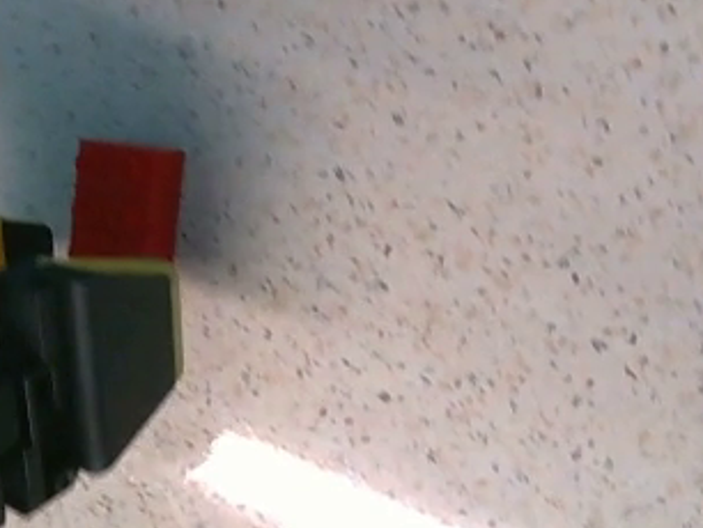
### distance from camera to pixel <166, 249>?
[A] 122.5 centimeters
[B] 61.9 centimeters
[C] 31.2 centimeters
[C]

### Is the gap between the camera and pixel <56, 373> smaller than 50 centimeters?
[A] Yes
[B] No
[A]

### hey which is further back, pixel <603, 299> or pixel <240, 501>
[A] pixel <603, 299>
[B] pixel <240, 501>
[B]

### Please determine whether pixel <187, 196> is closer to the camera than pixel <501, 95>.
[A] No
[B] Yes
[A]

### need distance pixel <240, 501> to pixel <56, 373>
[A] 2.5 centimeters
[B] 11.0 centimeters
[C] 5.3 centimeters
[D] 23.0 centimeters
[B]

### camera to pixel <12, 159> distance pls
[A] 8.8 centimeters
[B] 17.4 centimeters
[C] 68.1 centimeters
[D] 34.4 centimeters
[D]

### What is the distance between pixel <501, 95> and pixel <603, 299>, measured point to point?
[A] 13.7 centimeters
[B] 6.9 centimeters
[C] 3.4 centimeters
[B]

